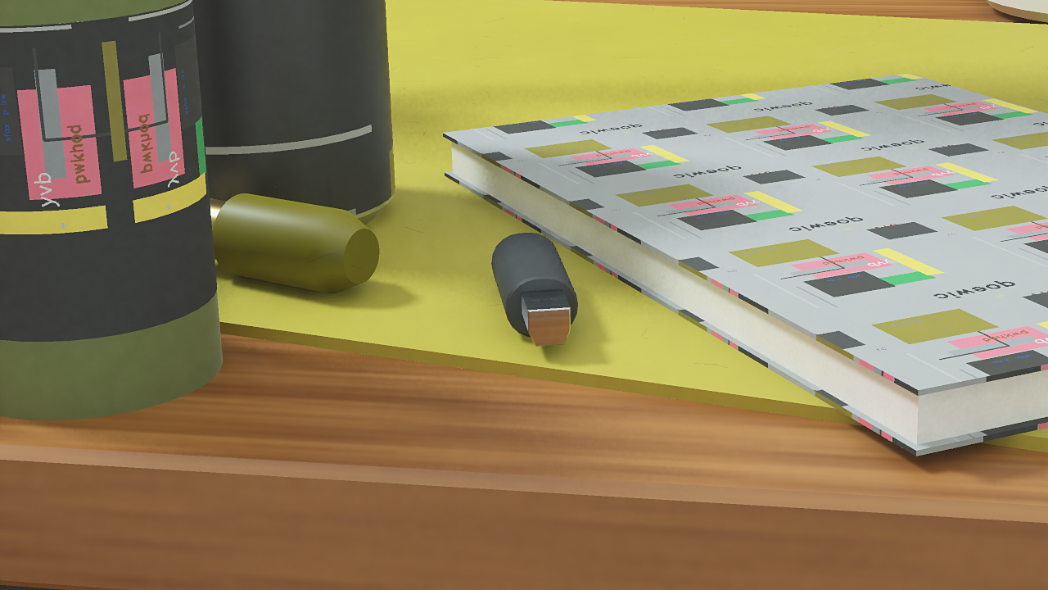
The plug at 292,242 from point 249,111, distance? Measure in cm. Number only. 4.3
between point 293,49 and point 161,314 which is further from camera point 293,49
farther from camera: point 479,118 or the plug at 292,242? point 479,118
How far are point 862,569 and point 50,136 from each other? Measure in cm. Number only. 15.5
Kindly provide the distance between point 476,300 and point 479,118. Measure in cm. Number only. 17.2
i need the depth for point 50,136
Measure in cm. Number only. 32.5
